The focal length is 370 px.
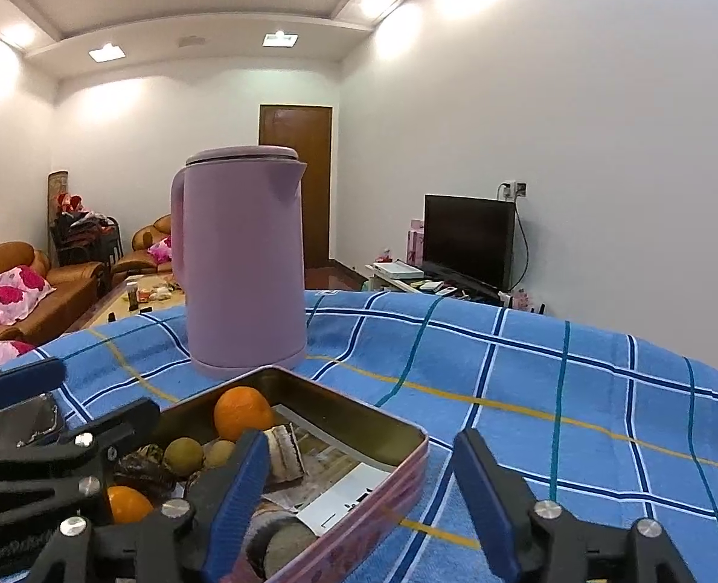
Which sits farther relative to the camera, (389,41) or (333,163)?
(333,163)

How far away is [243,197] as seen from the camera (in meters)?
0.325

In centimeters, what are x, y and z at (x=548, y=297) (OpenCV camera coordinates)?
(90.4, 0.9, 161.3)

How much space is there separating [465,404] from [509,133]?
188.5 centimetres

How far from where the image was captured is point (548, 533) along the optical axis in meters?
0.060

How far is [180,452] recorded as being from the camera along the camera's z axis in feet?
0.665

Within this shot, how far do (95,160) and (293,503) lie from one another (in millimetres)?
4676

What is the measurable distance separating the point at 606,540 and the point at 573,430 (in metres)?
0.255

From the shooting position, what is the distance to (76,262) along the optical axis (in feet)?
9.978

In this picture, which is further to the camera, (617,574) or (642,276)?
(642,276)

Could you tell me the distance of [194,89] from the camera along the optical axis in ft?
11.863

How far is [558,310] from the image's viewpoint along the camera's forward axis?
1.563m

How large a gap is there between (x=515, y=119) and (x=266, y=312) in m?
1.901

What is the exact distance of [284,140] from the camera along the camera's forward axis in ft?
13.653

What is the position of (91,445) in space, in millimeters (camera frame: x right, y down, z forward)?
(-93, 49, 95)

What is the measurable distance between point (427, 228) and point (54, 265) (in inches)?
150.20

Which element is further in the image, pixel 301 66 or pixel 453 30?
pixel 301 66

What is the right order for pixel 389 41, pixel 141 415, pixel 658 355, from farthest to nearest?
pixel 389 41 → pixel 658 355 → pixel 141 415

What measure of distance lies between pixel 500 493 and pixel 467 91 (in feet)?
8.081

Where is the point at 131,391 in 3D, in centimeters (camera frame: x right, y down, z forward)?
(-22.5, 9.2, 30.7)

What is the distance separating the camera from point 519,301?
1616mm

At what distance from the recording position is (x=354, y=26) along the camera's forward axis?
3.126 m

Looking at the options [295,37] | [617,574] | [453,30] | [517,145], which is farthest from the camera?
[295,37]
